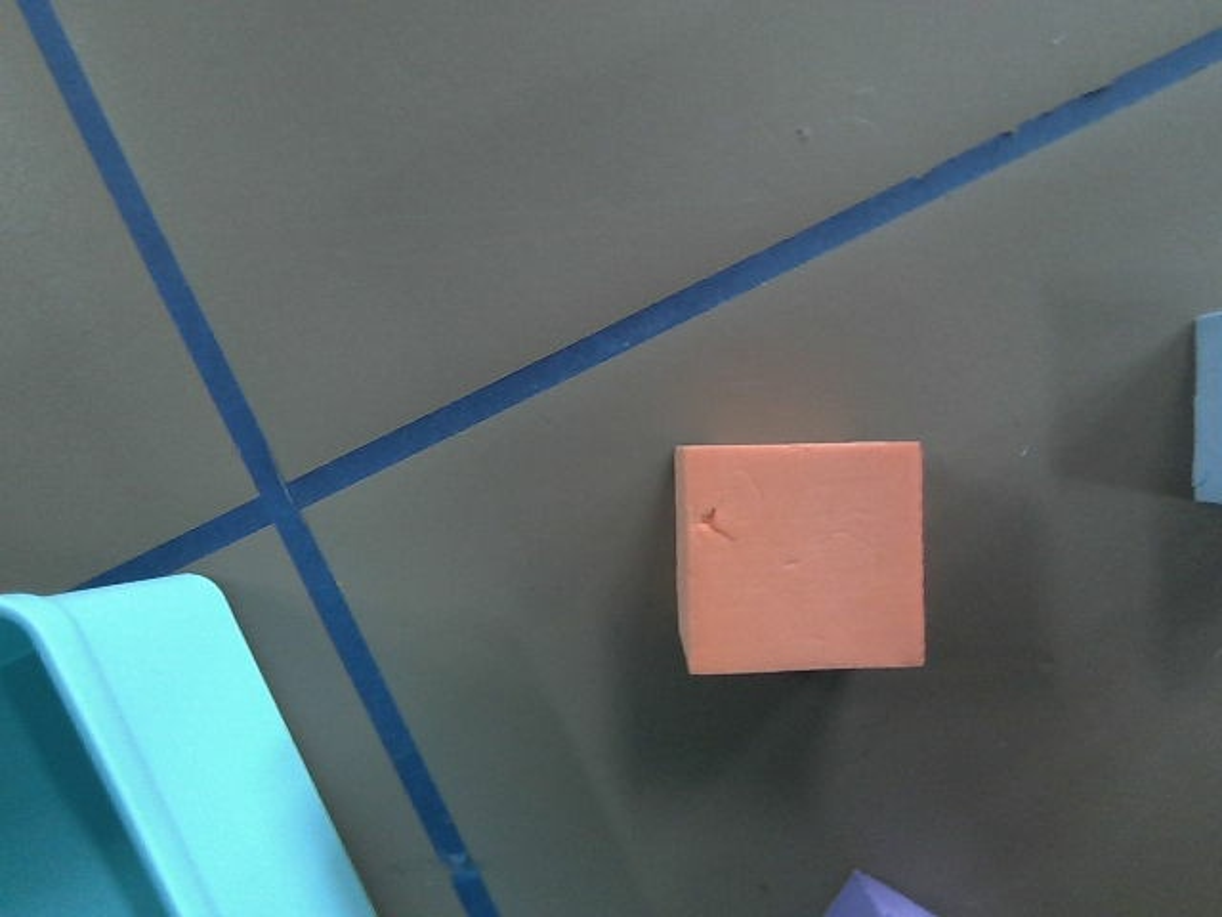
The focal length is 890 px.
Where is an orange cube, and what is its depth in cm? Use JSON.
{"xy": [799, 535], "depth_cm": 23.7}
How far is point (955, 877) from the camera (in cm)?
29.9
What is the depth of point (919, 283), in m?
0.293
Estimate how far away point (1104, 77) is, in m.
0.290
